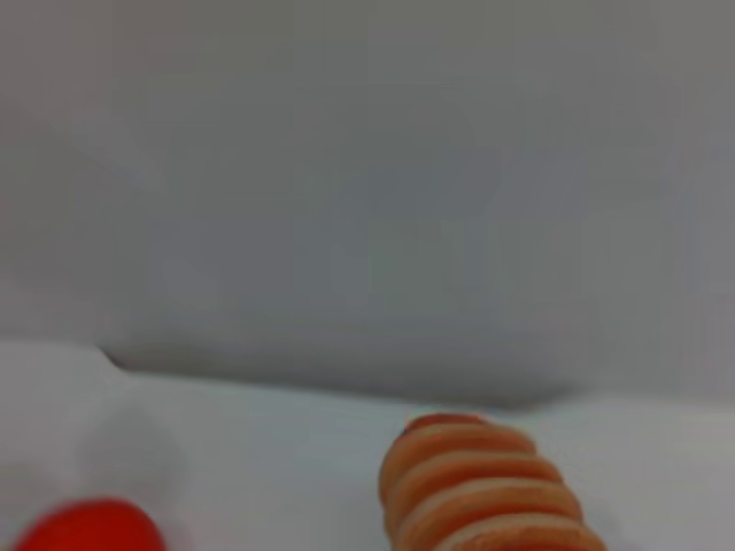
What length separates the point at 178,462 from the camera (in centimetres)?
45.7

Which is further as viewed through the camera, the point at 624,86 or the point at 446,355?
the point at 446,355

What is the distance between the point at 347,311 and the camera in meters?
0.454

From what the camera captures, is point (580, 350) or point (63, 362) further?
point (63, 362)

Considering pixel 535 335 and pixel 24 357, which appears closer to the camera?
pixel 535 335

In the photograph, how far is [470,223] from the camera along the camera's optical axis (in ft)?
1.220

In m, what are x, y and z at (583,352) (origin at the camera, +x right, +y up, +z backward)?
(0.123, -0.045, -0.412)

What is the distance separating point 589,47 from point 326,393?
0.283 meters

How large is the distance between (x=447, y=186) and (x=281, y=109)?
95mm

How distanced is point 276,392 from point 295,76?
23.2 centimetres

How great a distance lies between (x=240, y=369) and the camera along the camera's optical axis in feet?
1.765

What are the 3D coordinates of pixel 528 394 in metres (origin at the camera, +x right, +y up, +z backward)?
(0.099, -0.076, -0.451)

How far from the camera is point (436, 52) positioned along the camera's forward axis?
31.3cm

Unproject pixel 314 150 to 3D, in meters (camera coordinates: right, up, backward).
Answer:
(-0.033, 0.068, -0.373)

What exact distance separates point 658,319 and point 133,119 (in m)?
0.314

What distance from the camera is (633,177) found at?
32.4 cm

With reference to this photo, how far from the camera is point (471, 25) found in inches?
11.80

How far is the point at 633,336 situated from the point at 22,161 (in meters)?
0.397

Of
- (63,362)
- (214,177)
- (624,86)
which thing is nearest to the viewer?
(624,86)

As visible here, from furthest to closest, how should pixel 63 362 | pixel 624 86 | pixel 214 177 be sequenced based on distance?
1. pixel 63 362
2. pixel 214 177
3. pixel 624 86

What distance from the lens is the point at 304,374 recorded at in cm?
51.7

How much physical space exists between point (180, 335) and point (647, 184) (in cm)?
35.7

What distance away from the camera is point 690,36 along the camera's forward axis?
10.79 inches
